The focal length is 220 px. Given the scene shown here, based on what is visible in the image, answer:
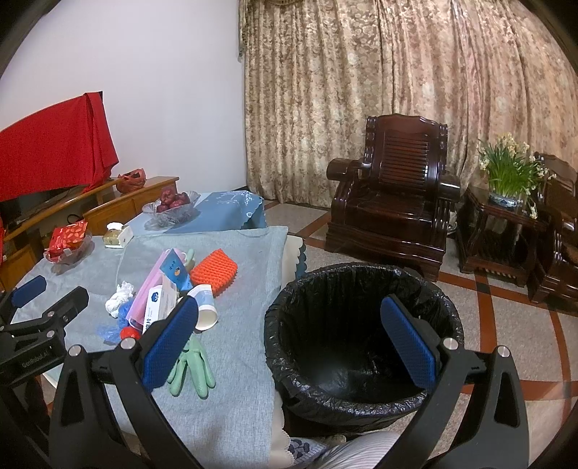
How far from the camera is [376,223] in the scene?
1256 millimetres

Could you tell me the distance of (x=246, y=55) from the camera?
2.034 m

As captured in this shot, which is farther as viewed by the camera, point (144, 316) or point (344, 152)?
point (344, 152)

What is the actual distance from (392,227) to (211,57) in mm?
2501

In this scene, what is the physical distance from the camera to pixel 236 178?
2607 millimetres

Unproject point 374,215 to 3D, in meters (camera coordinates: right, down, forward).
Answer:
(0.502, -0.122, 1.248)

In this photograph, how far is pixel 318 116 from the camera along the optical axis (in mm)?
1981

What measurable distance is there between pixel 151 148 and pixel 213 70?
1.165 meters

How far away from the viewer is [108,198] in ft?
3.747

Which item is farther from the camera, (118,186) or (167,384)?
(118,186)

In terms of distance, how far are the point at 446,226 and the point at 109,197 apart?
2.159m

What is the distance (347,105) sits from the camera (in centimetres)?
177.2

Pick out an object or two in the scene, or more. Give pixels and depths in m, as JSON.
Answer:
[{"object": "lined bin", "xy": [361, 324], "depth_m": 0.475}]

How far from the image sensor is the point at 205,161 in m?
2.166

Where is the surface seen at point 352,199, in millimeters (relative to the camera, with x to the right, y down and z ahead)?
(411, -241, 1397)

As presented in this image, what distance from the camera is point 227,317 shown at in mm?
379

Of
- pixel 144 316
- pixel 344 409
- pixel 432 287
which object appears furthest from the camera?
pixel 432 287

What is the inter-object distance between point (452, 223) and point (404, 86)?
1.229 metres
